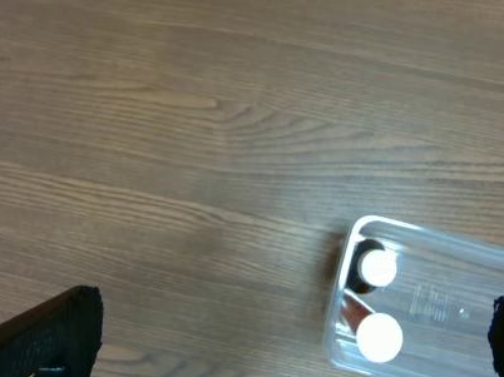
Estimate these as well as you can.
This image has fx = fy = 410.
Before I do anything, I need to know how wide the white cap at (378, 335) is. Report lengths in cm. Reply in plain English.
From the image, the width of the white cap at (378, 335) is estimated at 3.4 cm.
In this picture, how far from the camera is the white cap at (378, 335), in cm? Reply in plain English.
The camera is separated from the white cap at (378, 335) by 30.1 cm.
